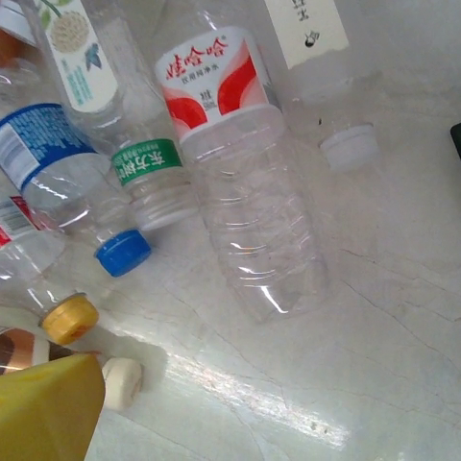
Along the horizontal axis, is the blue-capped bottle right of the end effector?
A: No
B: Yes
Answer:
A: No
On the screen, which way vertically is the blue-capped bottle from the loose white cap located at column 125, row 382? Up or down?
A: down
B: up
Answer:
B: up
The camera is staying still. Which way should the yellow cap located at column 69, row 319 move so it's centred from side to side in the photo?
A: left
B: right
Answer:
B: right
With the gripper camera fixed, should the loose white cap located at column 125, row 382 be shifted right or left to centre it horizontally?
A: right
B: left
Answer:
A: right
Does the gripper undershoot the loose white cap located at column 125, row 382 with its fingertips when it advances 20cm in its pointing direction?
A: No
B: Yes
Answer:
A: No
